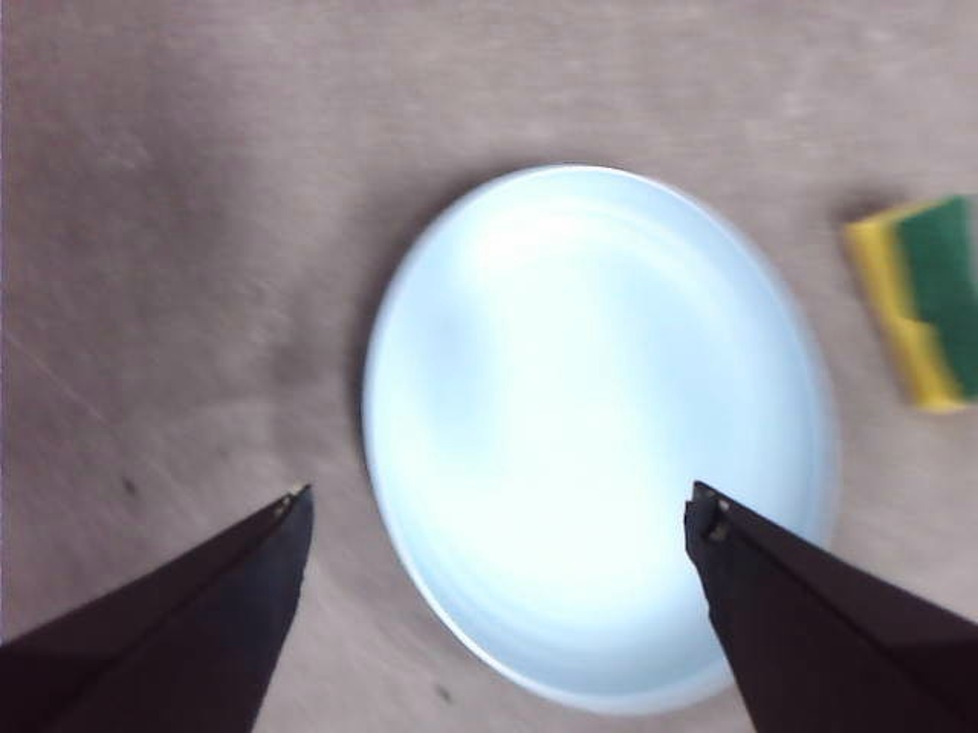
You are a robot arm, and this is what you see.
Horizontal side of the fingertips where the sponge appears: right
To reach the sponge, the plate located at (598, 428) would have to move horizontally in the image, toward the right.
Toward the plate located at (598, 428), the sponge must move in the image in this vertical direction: down.
